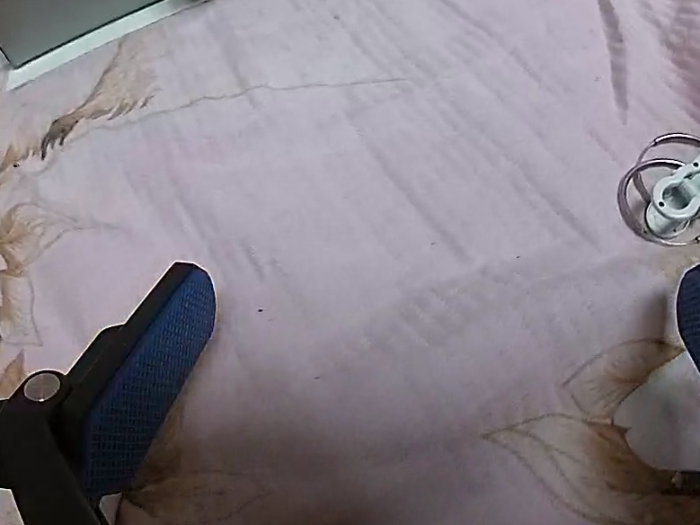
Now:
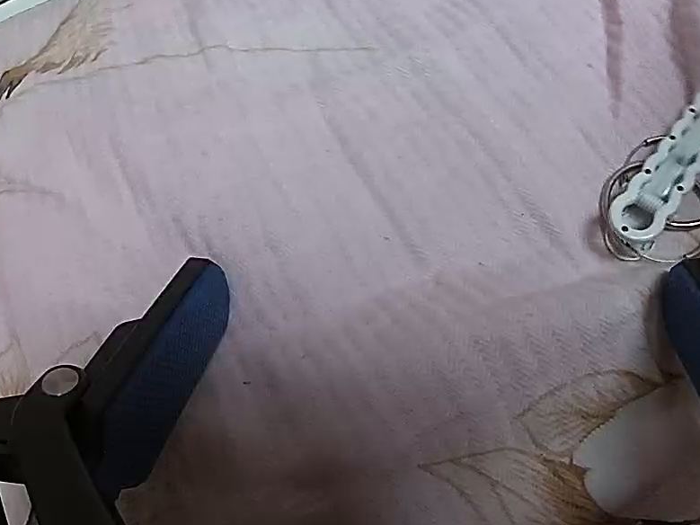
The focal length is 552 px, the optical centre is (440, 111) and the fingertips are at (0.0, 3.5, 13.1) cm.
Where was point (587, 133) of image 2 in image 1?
[600, 138]
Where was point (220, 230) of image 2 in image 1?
[280, 247]
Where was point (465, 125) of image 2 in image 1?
[491, 138]
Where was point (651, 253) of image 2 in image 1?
[668, 236]
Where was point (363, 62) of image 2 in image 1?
[394, 91]
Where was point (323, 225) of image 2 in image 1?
[374, 234]
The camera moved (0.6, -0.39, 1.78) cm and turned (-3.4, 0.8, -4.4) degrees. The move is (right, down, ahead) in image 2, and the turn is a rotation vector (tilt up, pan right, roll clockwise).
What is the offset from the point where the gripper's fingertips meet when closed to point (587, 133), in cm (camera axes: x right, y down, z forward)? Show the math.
Match in image 1: (600, 138)
Lens distortion: small
Corrected for the turn = (600, 138) rotated by (3.4, -0.8, 4.4) degrees = (590, 117)
Parallax in y = 117 - 133 = -16 px
Pixels from centre = 117 - 111 = 6 px
Depth = (focal length * move down - pixels from centre * move ahead) / parallax = (552 * (-0.39) - 6 * 1.78) / (-16) = (-215.28 - 10.68) / (-16) = -225.96 / (-16) = 14.1 cm
Right of the camera: about 3.9 cm
Down from the camera: about 0.6 cm
From the fingertips = (right, down, depth) - fingertips = (3.9, 0.6, 14.1) - (0.0, 3.5, 13.1) = (3.9, -2.9, 1.0) cm
Between the fingers? no
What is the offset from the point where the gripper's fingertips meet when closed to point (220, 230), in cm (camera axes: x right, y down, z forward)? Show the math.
Match in image 1: (280, 247)
Lens distortion: too large to triangulate
Depth: about 11.6 cm
Right of the camera: about -5.0 cm
Down from the camera: about 2.7 cm
From the fingertips = (right, down, depth) - fingertips = (-5.0, 2.7, 11.6) - (0.0, 3.5, 13.1) = (-5.0, -0.8, -1.5) cm
Between the fingers? maybe
